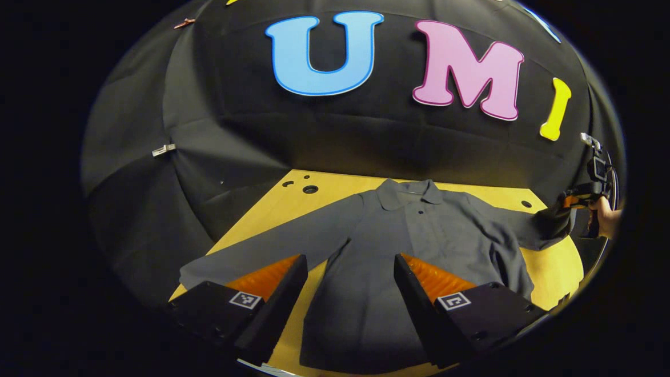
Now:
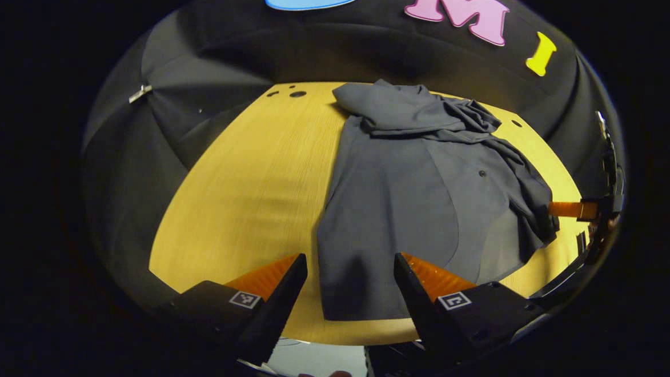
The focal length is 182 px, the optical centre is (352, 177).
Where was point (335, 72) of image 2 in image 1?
[347, 166]
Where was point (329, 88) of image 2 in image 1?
[342, 187]
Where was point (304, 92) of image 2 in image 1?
[317, 187]
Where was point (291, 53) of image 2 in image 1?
[305, 143]
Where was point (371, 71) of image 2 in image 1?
[381, 166]
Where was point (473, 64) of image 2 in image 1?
[483, 149]
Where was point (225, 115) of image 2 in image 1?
[244, 190]
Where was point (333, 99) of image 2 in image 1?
[341, 198]
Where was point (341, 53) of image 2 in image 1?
[352, 147]
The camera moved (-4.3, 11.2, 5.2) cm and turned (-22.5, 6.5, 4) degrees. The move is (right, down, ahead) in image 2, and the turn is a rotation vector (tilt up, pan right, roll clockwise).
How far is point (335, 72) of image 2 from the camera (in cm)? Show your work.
In image 1: (347, 166)
Lens distortion: too large to triangulate
Depth ≈ 51.8 cm
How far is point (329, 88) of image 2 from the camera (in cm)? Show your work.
In image 1: (342, 187)
Lens distortion: too large to triangulate
Depth ≈ 52.2 cm
